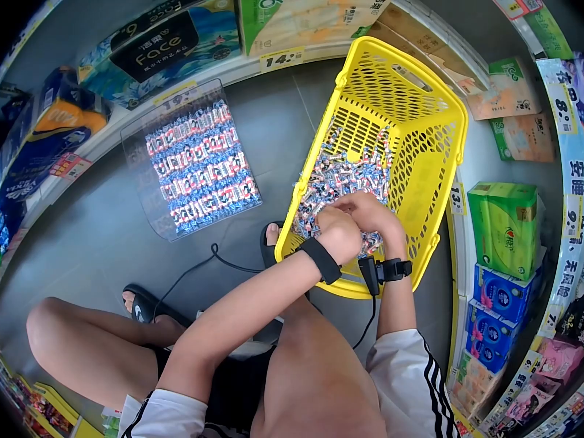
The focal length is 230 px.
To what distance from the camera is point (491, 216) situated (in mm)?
440

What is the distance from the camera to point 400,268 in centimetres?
31.9

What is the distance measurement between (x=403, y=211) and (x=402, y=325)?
0.282m

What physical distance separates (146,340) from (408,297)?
1.712 ft

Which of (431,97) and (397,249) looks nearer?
(397,249)

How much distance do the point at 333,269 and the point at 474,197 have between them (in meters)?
0.511

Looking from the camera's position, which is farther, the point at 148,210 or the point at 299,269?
the point at 148,210

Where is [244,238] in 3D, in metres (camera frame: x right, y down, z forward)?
(-0.124, 0.049, 0.577)

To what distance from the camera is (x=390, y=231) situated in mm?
332

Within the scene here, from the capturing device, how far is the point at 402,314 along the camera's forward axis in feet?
1.056

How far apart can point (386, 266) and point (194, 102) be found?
0.560 m

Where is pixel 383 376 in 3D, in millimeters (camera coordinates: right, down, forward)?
(137, 239, 258)

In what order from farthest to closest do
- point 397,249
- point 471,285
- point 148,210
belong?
point 471,285, point 148,210, point 397,249

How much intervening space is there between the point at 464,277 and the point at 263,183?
712 mm

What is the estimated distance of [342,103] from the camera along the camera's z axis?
1.787 feet

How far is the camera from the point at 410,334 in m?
0.300

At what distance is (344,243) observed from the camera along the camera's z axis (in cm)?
29.4

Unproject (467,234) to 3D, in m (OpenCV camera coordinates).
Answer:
(0.540, 0.041, 0.534)

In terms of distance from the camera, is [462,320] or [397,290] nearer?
[397,290]

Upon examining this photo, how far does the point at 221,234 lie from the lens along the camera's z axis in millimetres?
580

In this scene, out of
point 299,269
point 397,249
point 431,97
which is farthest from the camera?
point 431,97

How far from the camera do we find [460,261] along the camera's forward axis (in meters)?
0.573

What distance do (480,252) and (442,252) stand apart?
0.161m
